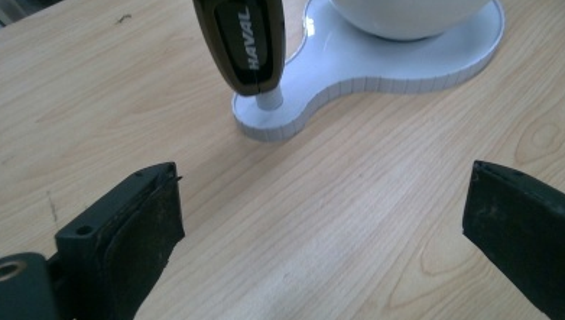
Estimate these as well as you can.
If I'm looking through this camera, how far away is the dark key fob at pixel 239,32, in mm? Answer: From the lens, the dark key fob at pixel 239,32 is about 156 mm away.
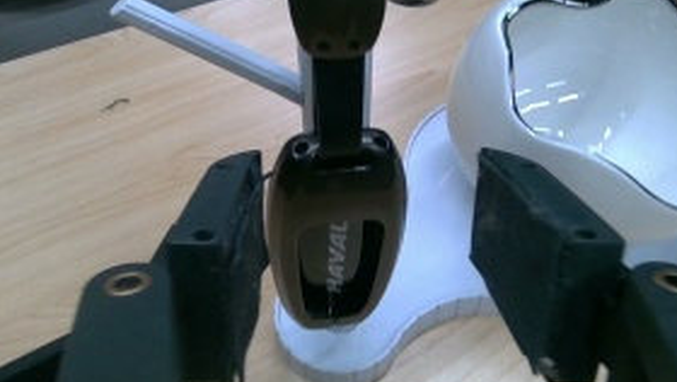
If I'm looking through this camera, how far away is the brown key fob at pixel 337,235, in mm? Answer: From the lens, the brown key fob at pixel 337,235 is about 159 mm away.
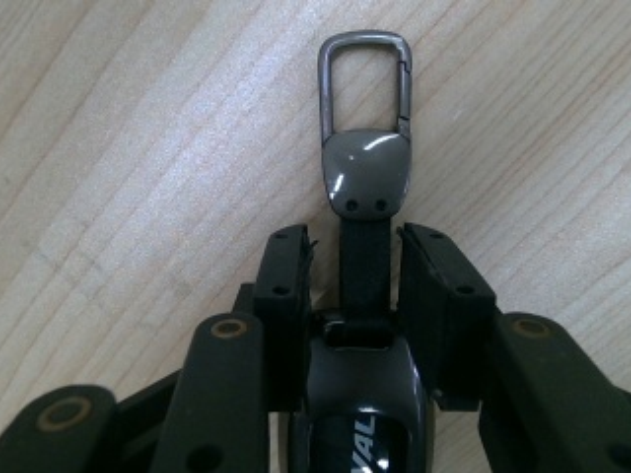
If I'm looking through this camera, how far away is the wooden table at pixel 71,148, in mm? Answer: From the lens, the wooden table at pixel 71,148 is about 109 mm away.
